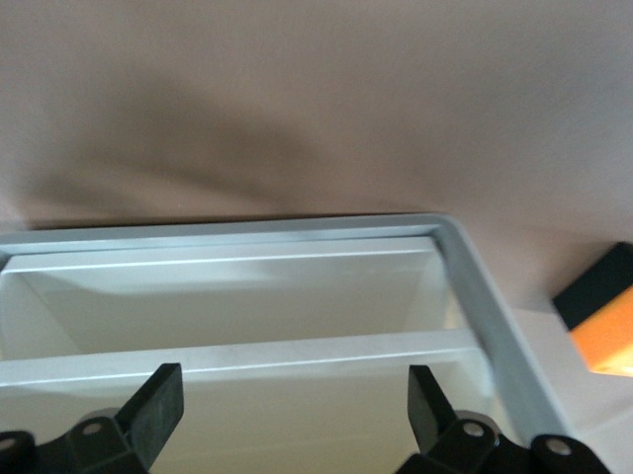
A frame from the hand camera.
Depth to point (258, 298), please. Approx. 247 mm.
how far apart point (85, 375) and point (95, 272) Approx. 70 mm.
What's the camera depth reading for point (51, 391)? Approx. 171 mm.
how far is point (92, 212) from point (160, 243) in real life Approx. 47 mm.
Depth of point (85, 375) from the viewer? Approx. 167 mm.
